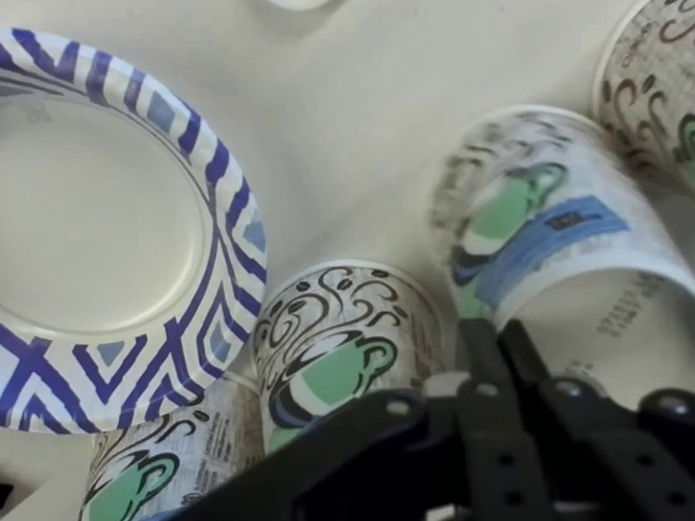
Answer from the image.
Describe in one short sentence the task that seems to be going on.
The gripper seems to be picking up or placing a paper cup among other cups and a plate.
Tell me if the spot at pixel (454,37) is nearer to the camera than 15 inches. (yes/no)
yes
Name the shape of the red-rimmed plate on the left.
It's round, but its rim is blue and white.
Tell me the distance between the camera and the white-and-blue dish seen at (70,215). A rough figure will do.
approximately 10 inches
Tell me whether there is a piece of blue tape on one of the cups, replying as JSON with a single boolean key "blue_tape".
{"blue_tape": true}
